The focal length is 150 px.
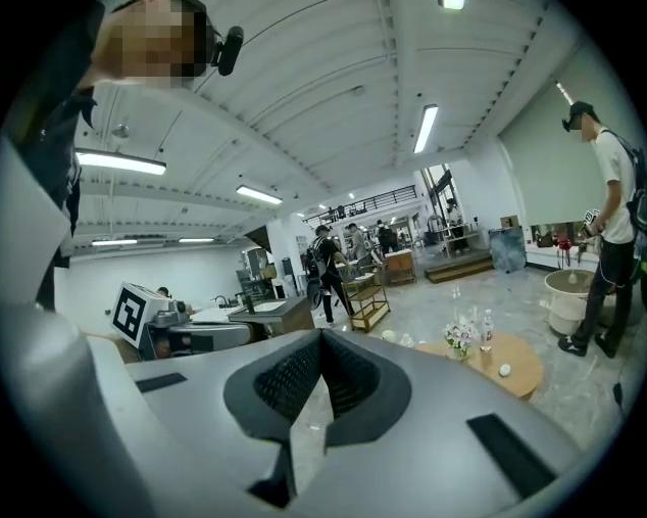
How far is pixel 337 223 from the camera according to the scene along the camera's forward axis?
4.440m

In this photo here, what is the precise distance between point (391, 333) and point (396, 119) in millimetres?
2856

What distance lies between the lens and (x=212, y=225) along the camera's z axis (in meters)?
4.162

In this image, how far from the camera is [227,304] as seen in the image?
9.008 ft

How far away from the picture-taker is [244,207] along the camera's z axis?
3.599 m

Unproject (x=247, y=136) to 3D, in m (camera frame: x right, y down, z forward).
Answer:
(-0.918, -1.476, 1.451)

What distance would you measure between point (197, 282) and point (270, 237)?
2788mm

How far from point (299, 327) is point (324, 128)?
8.446 ft

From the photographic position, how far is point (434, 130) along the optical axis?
6.354 feet

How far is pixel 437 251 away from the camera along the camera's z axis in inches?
160.12

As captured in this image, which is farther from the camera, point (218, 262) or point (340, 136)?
point (218, 262)

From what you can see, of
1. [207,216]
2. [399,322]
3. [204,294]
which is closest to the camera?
[399,322]

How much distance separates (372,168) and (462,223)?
2.703 metres

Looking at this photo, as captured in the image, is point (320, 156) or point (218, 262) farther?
point (218, 262)

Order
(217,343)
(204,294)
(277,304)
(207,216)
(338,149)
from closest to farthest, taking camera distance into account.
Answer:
(217,343), (277,304), (338,149), (207,216), (204,294)

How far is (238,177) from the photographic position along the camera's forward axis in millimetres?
2427

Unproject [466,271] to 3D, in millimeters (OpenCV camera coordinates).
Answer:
(2852, 256, 2421)

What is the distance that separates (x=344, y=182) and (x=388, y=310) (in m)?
3.213

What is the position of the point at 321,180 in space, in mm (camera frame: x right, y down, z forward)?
(-36, -1871, 3428)

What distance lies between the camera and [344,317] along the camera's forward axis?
2.547 meters

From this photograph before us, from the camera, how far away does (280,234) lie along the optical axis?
468.0 centimetres

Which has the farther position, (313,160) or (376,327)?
(313,160)

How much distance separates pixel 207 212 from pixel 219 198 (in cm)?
76.3
